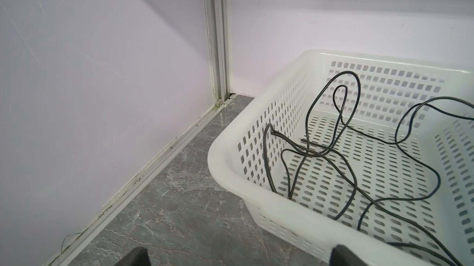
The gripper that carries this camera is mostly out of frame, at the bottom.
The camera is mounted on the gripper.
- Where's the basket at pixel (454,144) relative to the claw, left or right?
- Right, judging by the image.
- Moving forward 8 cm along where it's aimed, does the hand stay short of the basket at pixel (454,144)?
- yes
